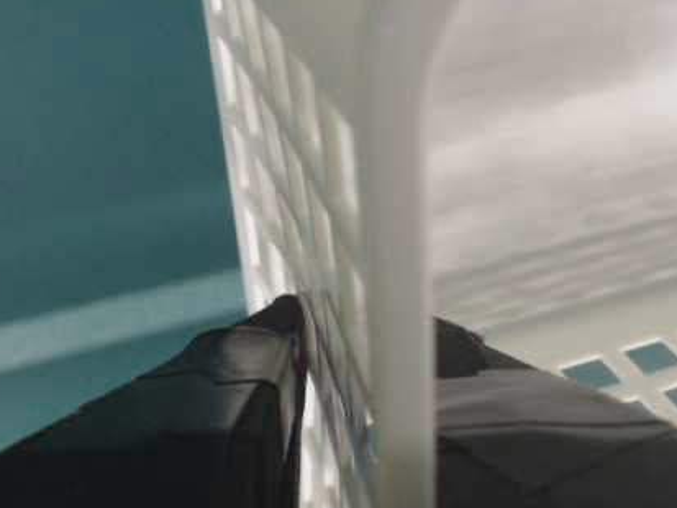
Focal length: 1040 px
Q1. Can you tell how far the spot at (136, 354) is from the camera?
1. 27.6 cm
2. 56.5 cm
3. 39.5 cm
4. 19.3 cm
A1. 1

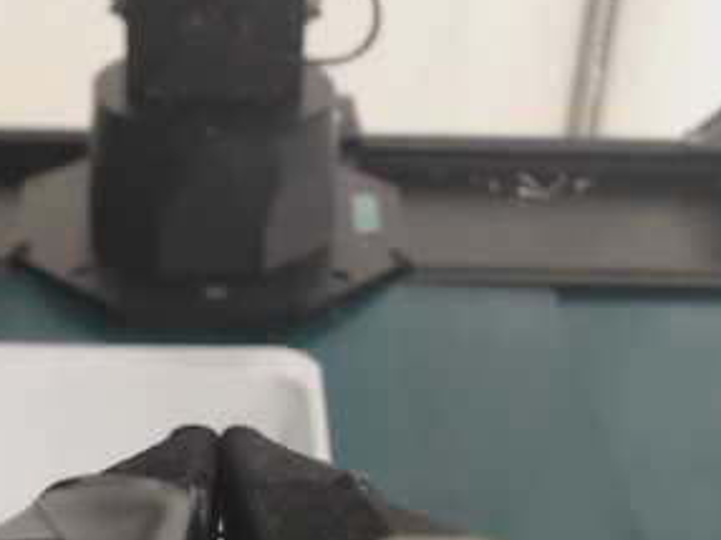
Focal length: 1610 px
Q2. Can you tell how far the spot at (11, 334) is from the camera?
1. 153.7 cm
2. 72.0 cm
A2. 2

